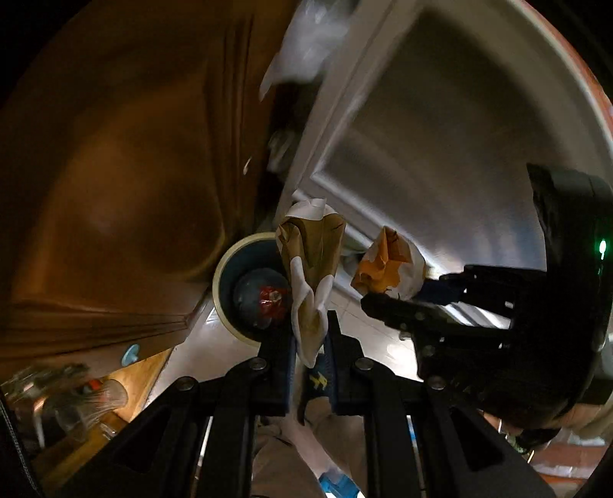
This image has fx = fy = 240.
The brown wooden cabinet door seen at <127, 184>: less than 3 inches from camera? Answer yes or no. No
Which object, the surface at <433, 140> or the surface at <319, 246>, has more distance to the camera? The surface at <433, 140>
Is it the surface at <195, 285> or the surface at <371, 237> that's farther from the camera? The surface at <195, 285>
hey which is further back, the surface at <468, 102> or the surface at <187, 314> The surface at <187, 314>
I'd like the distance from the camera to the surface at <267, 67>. 5.6 inches
